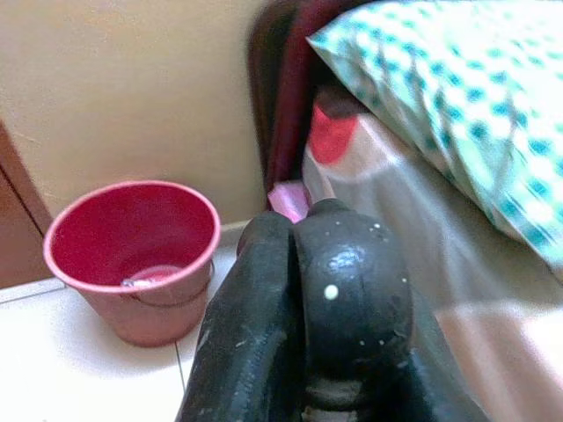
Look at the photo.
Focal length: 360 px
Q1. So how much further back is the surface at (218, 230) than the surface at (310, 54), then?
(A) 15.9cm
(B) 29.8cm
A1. (A)

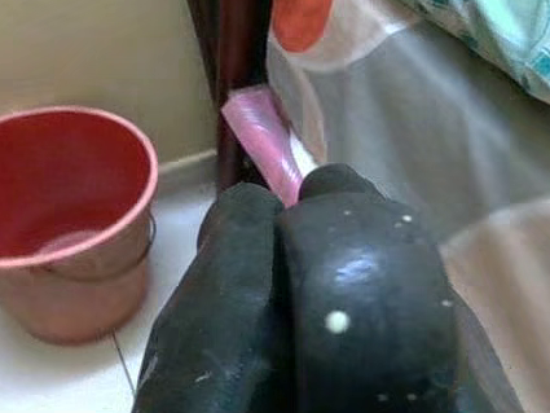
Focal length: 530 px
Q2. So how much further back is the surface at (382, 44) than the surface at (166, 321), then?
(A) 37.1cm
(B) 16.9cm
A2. (A)

